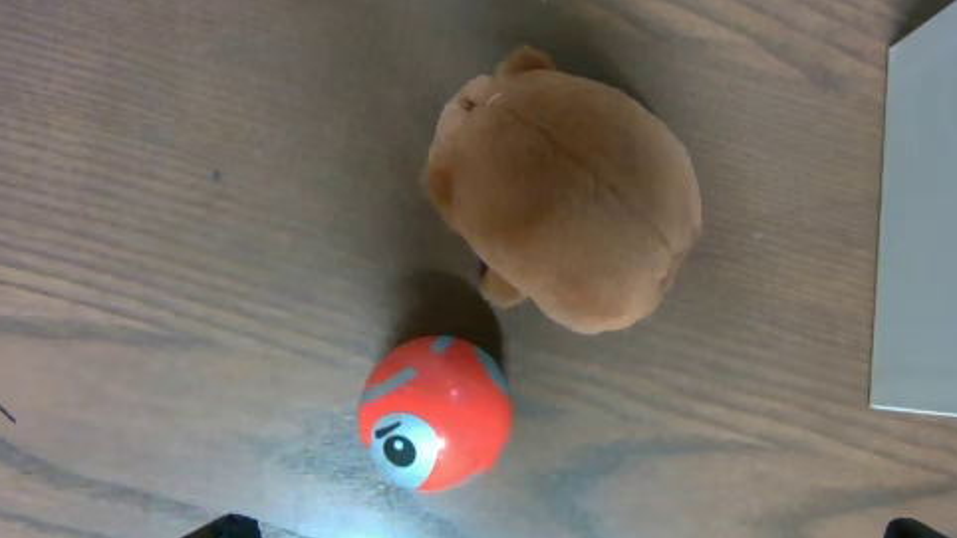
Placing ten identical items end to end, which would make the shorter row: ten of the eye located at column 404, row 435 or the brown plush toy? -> The eye.
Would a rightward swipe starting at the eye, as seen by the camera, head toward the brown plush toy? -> Yes.
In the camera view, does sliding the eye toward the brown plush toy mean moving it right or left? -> Right.
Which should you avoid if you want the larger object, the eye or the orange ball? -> The eye.
